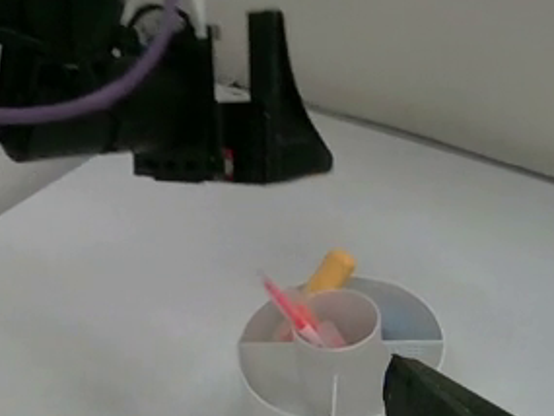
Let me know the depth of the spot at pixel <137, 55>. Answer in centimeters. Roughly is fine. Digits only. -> 42
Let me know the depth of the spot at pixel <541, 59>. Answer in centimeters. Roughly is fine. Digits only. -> 79
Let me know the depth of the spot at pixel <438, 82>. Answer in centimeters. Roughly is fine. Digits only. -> 89
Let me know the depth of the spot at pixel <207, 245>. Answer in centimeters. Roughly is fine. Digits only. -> 82
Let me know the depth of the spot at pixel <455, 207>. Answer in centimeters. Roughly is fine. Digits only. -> 82
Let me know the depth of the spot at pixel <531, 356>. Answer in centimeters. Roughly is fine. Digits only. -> 64
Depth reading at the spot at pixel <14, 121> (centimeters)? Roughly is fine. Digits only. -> 37
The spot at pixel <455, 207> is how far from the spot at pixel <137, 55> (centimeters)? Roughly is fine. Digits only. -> 48
